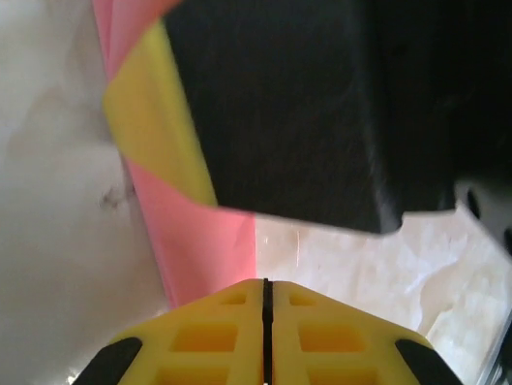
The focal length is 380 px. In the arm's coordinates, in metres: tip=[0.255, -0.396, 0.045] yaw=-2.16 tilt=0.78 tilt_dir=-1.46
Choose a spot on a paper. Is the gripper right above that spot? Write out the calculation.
Paper: pixel (199, 235)
Spot straight below the gripper: (221, 277)
Gap right in the image ≈ -0.008 m
Gap up in the image ≈ 0.013 m
Image right, in the arm's axes = (cos(yaw), sin(yaw)) = (cos(-2.16), sin(-2.16)) = (-0.556, -0.831)
Image up, in the arm's axes = (-sin(yaw), cos(yaw)) = (0.831, -0.556)
Move = gap right · image right + gap up · image up = -0.008 · (-0.556, -0.831) + 0.013 · (0.831, -0.556) = (0.015, -0.001) m
New position = tip + move = (0.255, -0.396) + (0.015, -0.001) = (0.270, -0.397) m
Length of the move = √(0.015² + (-0.001)²) = 0.015 m
Lined up (within 0.02 m)? 0.015 < 0.02, so yes
